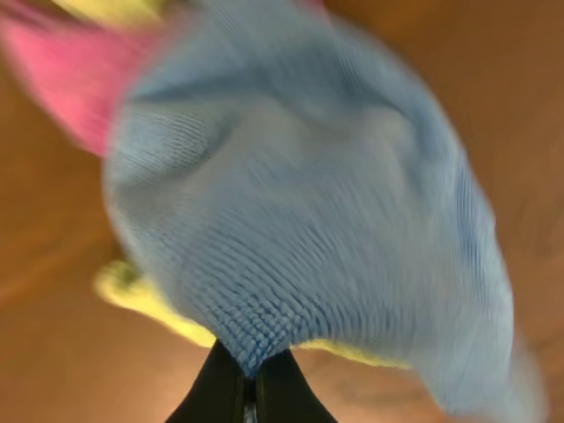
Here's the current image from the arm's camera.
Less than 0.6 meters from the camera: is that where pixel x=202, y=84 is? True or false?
True

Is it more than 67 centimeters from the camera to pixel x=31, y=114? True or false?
False

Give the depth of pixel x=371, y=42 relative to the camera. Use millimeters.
~272 millimeters

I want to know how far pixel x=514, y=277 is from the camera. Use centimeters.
~27.1 centimeters

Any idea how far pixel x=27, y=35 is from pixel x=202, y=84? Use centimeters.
~15.1 centimeters

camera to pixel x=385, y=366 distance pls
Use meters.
~0.272 meters

